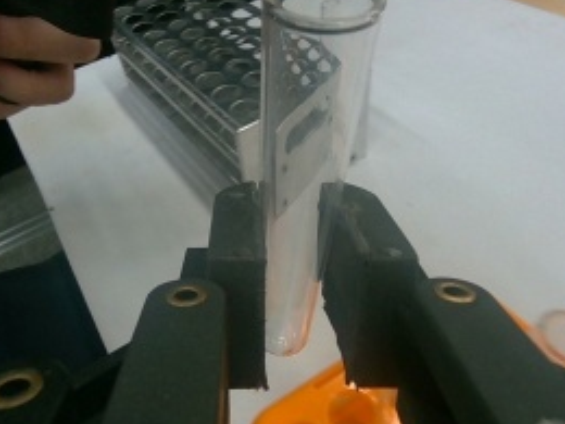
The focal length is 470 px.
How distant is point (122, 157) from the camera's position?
38.7 cm

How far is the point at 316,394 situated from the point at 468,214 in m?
0.178

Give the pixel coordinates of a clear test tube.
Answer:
(309,153)

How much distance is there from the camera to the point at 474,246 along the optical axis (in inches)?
11.46

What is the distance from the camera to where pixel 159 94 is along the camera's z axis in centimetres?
38.8

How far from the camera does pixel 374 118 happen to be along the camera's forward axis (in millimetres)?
389

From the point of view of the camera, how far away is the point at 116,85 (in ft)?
1.525

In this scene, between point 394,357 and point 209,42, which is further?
point 209,42

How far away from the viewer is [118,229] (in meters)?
0.331

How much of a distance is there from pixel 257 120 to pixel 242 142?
1.6 cm

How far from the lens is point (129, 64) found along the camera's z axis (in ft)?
1.400

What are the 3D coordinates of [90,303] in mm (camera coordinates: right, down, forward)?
(-121, 58, 289)

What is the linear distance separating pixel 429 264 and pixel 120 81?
0.350 meters

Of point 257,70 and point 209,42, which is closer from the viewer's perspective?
point 257,70

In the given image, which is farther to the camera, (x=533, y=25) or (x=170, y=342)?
(x=533, y=25)

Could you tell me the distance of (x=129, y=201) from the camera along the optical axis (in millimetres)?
350

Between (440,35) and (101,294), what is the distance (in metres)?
0.391

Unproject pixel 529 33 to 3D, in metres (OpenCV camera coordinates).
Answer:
(0.229, -0.166, 0.456)
